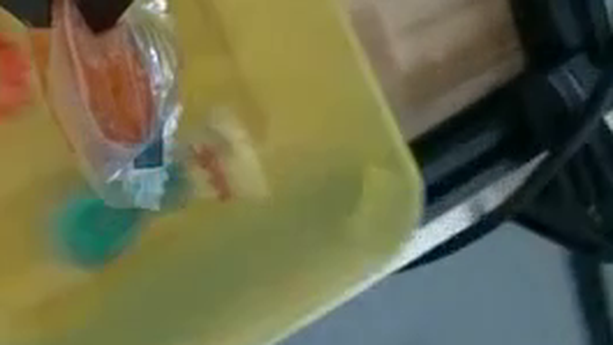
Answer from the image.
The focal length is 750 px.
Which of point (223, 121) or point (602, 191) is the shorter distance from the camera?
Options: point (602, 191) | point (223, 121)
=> point (223, 121)
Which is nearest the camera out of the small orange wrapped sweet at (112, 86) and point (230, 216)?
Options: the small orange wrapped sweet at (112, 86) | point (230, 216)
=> the small orange wrapped sweet at (112, 86)
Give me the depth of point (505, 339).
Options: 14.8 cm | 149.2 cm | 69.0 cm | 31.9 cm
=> 149.2 cm
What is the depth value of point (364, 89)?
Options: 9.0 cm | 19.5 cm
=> 19.5 cm
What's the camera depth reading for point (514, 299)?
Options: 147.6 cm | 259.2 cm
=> 147.6 cm
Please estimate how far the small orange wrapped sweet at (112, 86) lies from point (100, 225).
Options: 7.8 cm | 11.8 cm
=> 11.8 cm
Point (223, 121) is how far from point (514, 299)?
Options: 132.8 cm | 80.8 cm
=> 132.8 cm
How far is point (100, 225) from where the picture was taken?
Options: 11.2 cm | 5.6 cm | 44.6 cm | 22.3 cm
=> 22.3 cm
